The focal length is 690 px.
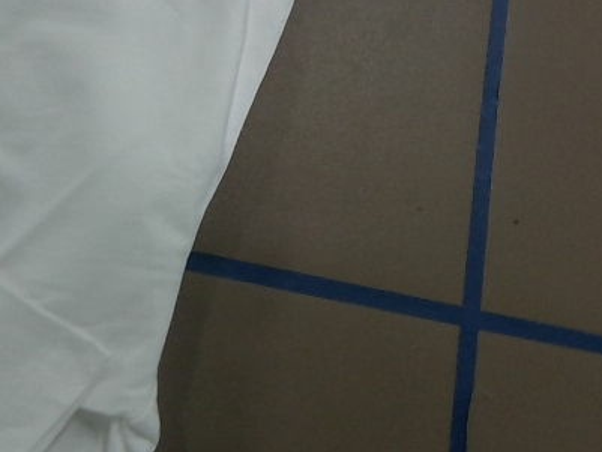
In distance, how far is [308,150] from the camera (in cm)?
35.5

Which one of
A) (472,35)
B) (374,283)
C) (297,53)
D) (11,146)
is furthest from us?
(472,35)

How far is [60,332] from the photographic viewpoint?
0.299m

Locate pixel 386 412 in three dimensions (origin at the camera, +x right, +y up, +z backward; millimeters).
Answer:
(40, -88, -330)

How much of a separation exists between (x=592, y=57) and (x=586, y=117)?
40 millimetres

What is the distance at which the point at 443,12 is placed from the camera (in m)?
0.394

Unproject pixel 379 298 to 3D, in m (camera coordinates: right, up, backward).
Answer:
(0.038, -0.035, -0.344)

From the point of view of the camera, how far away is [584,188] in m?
0.385

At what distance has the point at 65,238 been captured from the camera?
30.8 cm

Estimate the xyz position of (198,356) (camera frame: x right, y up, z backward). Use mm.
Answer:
(-47, -60, -318)

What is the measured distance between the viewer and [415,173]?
1.197 feet

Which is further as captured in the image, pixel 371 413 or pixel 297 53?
pixel 297 53

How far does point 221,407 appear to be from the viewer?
31.5 cm

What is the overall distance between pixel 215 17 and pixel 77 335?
0.571 feet

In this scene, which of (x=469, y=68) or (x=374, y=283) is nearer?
(x=374, y=283)

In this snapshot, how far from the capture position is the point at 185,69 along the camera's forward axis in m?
0.341

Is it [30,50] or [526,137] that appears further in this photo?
[526,137]

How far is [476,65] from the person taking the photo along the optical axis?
0.390 m

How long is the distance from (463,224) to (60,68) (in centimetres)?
21.8

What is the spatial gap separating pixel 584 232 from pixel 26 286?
0.284 meters

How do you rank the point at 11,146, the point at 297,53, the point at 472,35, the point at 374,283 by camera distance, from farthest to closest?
the point at 472,35, the point at 297,53, the point at 374,283, the point at 11,146

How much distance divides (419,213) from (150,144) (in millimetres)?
140

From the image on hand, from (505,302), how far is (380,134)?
10.8cm
